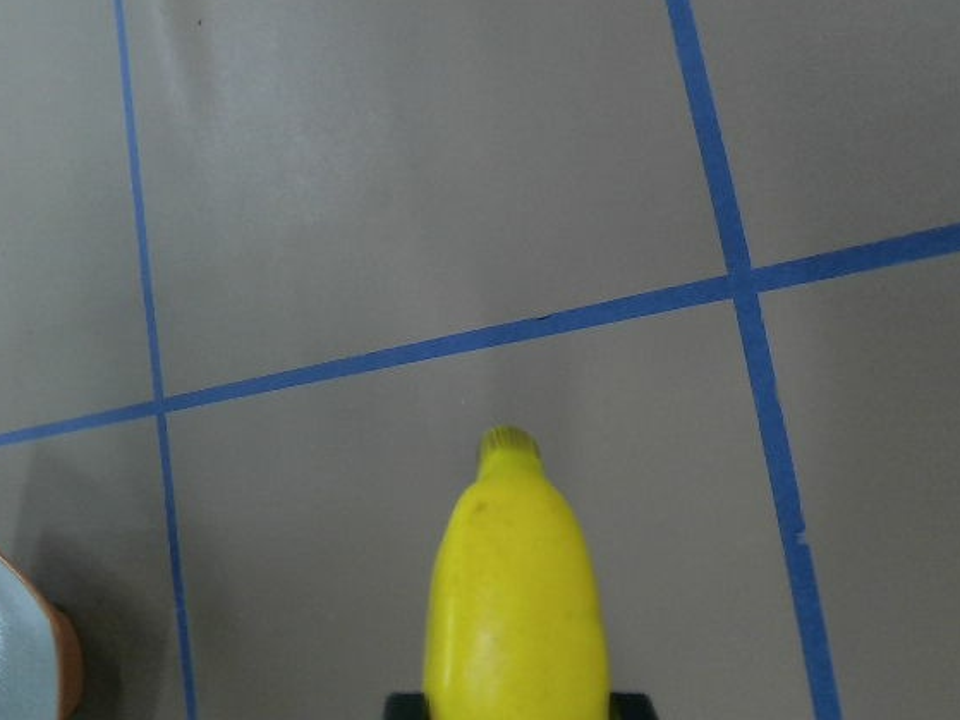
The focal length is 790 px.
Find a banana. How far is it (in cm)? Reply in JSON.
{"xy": [514, 634], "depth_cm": 14.7}
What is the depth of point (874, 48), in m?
0.301
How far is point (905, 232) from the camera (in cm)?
29.4
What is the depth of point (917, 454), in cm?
29.0
